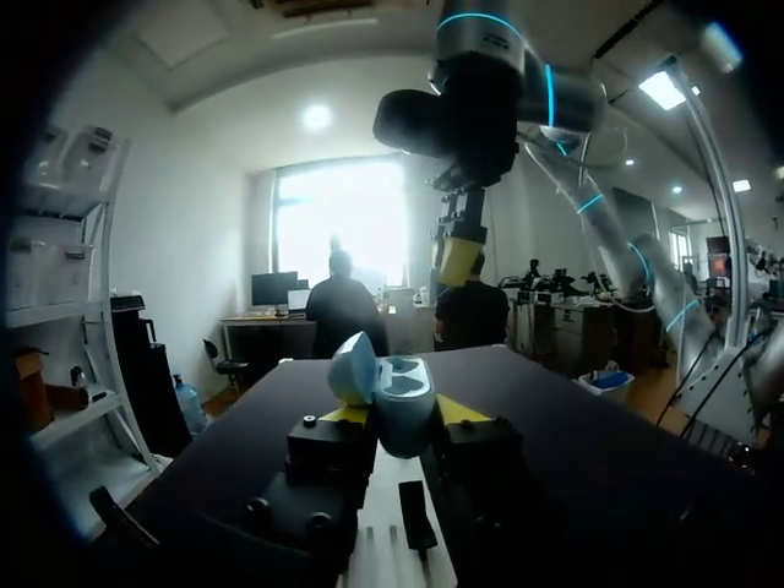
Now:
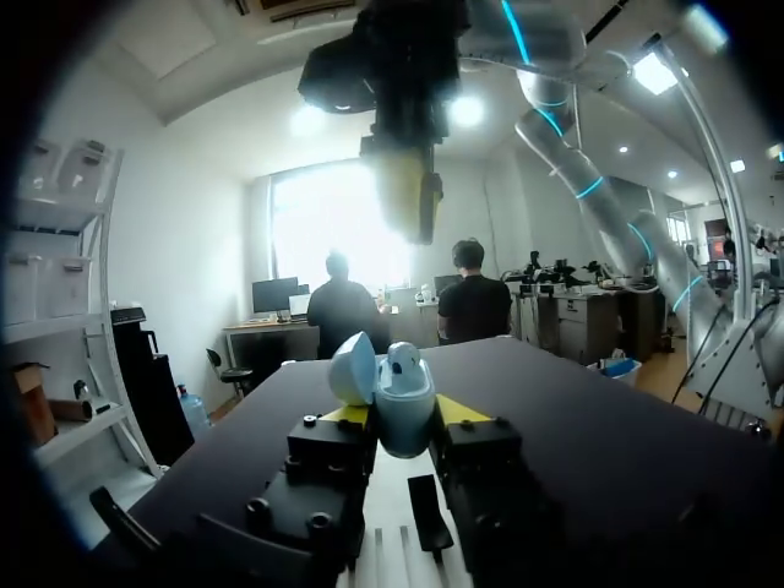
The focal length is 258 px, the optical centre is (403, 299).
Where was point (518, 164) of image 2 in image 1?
[524, 171]
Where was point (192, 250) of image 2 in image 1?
[194, 240]
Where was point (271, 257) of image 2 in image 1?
[272, 251]
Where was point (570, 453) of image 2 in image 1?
[551, 467]
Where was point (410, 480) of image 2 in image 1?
[401, 485]
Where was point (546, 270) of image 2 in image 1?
[545, 278]
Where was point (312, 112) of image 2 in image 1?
[323, 109]
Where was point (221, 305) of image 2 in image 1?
[220, 296]
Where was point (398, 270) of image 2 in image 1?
[397, 269]
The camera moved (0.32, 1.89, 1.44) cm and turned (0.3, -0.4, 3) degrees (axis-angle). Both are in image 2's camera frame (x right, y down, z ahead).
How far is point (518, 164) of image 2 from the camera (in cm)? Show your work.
Same point in image 1: (524, 171)
Lens distortion: too large to triangulate
Estimated depth ≈ 251.0 cm
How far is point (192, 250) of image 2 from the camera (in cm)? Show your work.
Same point in image 1: (194, 240)
Lens distortion: too large to triangulate
Estimated depth ≈ 167.0 cm
